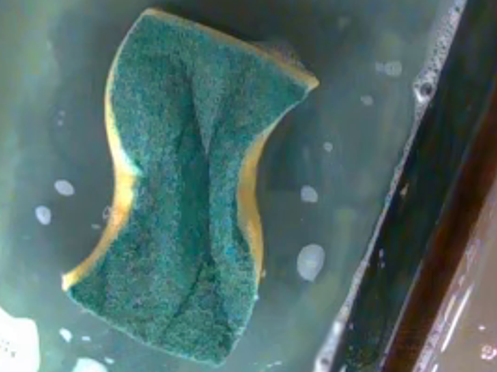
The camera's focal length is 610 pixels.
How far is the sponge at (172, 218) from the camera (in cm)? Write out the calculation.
Real span ≈ 11.6 cm
Opposite edges: (138, 341), (225, 34)
Span in the image = √((225 − 138)² + (341 − 34)²) = 319 px
Depth = focal length × real span ÷ span in the image = 610 × 11.6 ÷ 319 = 22.2 cm
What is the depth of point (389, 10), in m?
0.230
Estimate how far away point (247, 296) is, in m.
0.221
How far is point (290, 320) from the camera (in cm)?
25.4
